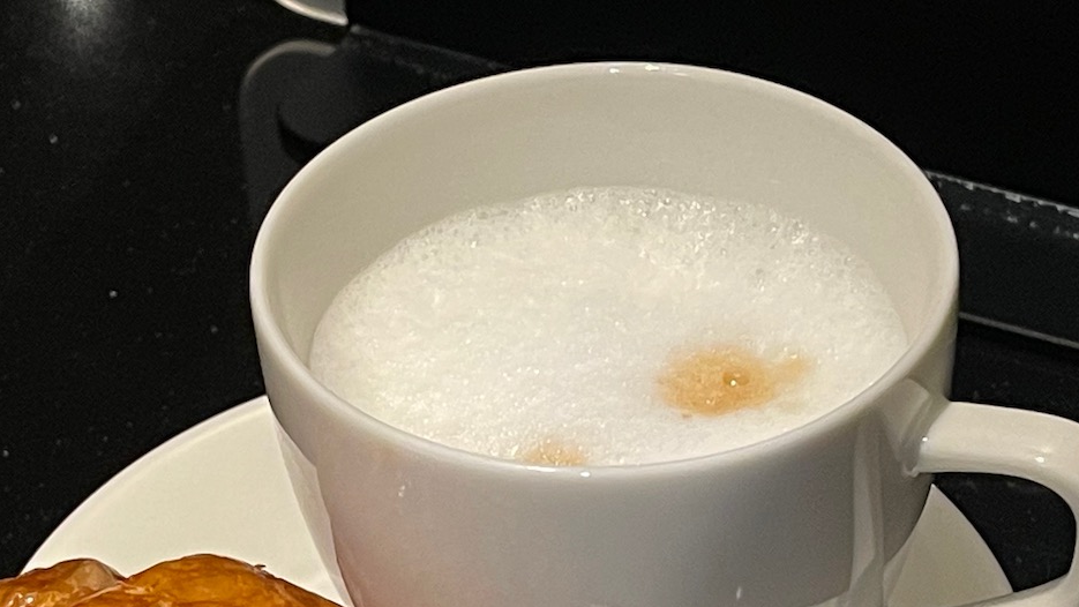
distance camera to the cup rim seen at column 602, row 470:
376 millimetres
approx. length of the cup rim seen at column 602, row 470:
95 millimetres
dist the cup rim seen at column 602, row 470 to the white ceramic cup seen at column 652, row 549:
14 millimetres
